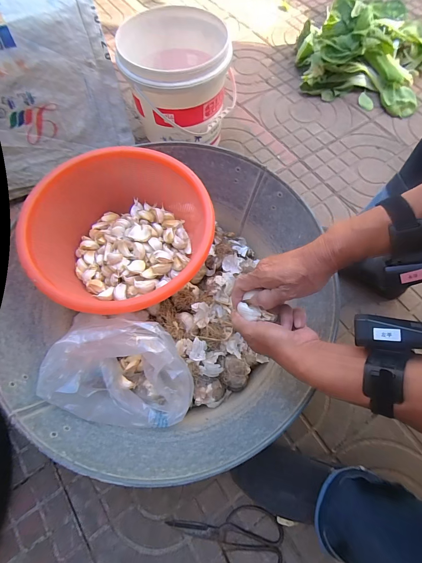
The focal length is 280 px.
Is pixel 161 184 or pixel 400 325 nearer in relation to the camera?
pixel 400 325

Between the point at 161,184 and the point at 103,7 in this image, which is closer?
the point at 161,184

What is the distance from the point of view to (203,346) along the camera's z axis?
0.547 m

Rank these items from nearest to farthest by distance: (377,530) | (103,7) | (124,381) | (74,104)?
(377,530)
(124,381)
(74,104)
(103,7)

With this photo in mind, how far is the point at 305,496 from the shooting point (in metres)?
0.461

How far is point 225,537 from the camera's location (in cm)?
49.6

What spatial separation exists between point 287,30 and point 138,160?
99.6 centimetres

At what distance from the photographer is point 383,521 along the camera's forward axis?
31.2 centimetres

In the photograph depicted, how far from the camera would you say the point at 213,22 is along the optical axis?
0.688 meters

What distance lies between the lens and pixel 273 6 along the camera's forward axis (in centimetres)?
117.4

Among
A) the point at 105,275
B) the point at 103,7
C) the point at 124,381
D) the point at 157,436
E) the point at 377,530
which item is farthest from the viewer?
the point at 103,7

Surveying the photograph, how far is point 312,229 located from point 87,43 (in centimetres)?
63.3

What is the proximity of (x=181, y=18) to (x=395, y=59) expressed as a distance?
71.6 centimetres

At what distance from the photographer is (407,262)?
33.1 cm

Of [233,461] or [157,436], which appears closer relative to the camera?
[233,461]

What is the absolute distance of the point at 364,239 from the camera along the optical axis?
329 millimetres

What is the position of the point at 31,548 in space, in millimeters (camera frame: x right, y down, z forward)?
(-318, 472, 500)

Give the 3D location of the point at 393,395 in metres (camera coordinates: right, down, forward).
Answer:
(0.182, 0.114, 0.282)

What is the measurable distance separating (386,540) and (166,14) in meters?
1.052

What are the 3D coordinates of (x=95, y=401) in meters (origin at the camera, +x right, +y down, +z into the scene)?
(-0.204, 0.212, 0.500)

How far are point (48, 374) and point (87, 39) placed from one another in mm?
699

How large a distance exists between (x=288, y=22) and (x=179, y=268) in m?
1.197

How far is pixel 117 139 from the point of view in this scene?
0.758 m
